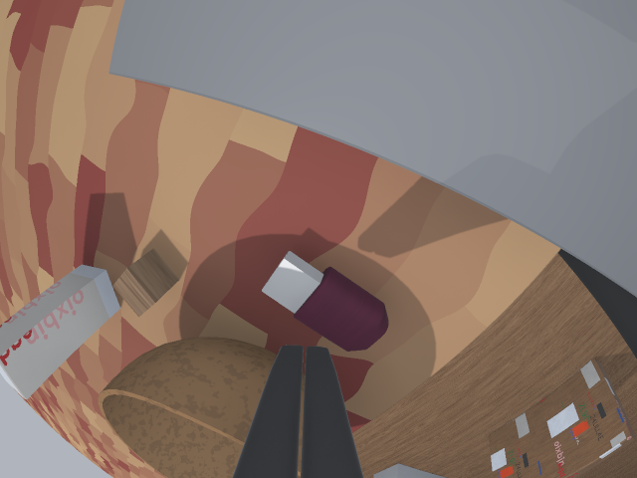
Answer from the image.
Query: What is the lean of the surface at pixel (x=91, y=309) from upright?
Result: roughly 0 deg
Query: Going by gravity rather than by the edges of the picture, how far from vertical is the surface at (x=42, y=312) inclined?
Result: roughly 0 deg
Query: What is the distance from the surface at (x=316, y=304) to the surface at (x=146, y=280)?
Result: roughly 0.082 m
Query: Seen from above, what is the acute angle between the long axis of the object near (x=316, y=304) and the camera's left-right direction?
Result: roughly 33 deg
